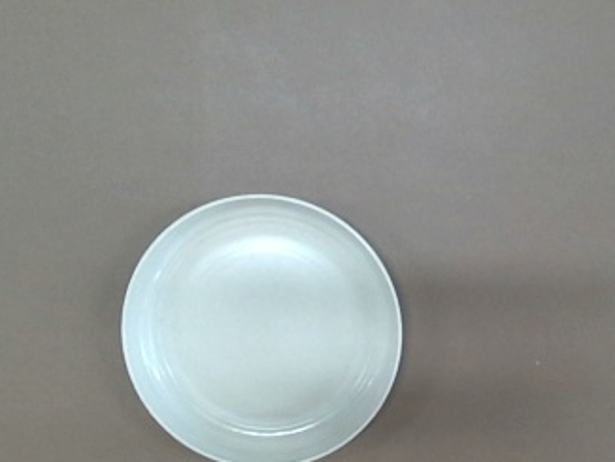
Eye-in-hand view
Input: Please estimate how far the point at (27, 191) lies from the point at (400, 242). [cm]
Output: 27.3 centimeters.
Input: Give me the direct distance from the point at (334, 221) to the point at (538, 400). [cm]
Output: 20.2 centimeters.
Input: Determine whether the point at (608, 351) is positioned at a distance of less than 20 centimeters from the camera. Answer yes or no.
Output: No.
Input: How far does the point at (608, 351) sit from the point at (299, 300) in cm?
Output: 23.0 centimeters.
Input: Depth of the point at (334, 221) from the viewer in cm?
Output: 50.9 centimeters.
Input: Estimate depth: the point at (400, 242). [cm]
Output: 52.5 centimeters.
